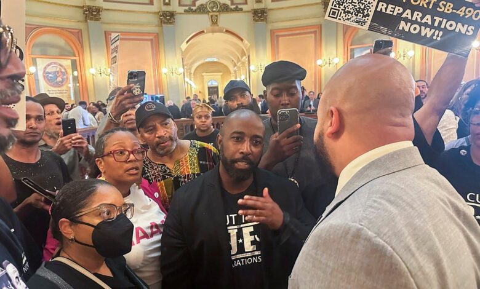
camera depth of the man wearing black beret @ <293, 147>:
6.3 ft.
